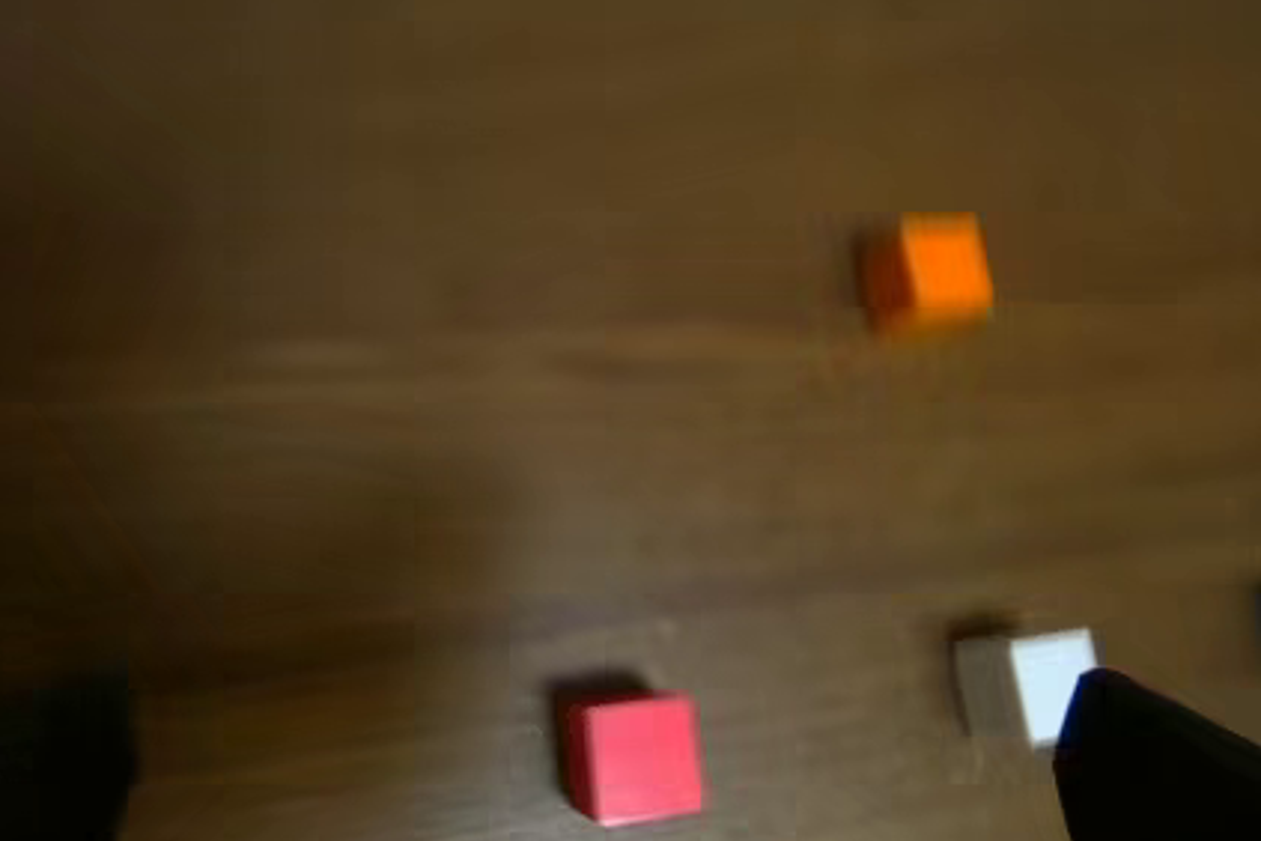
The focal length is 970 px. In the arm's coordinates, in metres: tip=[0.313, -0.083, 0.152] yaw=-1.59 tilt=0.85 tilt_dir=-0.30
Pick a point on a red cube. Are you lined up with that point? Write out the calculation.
Red cube: at (636, 782)
Going straight down, the gripper lands at: (431, 713)
Error right in the image ≈ 0.048 m
Error up in the image ≈ -0.014 m
Image right, in the arm's axes = (cos(yaw), sin(yaw)) = (cos(-1.59), sin(-1.59)) = (-0.019, -1.000)
Image up, in the arm's axes = (-sin(yaw), cos(yaw)) = (1.000, -0.019)
Move = error right × image right + error up × image up = 0.048 × (-0.019, -1.000) + (-0.014) × (1.000, -0.019) = (-0.015, -0.048) m
Goal = tip + move = (0.313, -0.083) + (-0.015, -0.048) = (0.298, -0.131) m
Distance to move = √((-0.015)² + (-0.048)²) = 0.050 m
Lined up (within 0.02 m)? 0.050 ≥ 0.02, so no
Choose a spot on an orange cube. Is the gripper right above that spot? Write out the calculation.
Orange cube: at (925, 263)
Going straight down, the gripper lands at: (431, 713)
Error right in the image ≈ 0.133 m
Error up in the image ≈ 0.132 m
Image right, in the arm's axes = (cos(yaw), sin(yaw)) = (cos(-1.59), sin(-1.59)) = (-0.019, -1.000)
Image up, in the arm's axes = (-sin(yaw), cos(yaw)) = (1.000, -0.019)
Move = error right × image right + error up × image up = 0.133 × (-0.019, -1.000) + 0.132 × (1.000, -0.019) = (0.129, -0.136) m
Goal = tip + move = (0.313, -0.083) + (0.129, -0.136) = (0.442, -0.219) m
Distance to move = √(0.129² + (-0.136)²) = 0.187 m
Lined up (within 0.02 m)? 0.187 ≥ 0.02, so no
